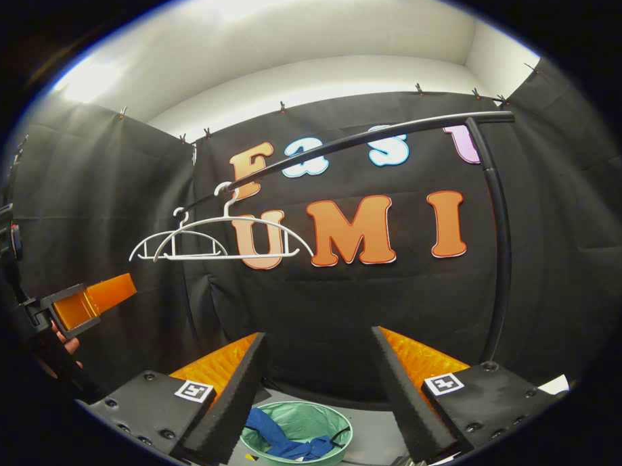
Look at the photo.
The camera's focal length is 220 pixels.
Distance of the surface at (443,184) from the lens? No need to be exact. About 800 mm.
So which is further, the surface at (323,82) or the surface at (419,297)? The surface at (323,82) sits farther back.
dist the surface at (325,194) to the surface at (323,82)? No need to be exact. That's roughly 967 mm.
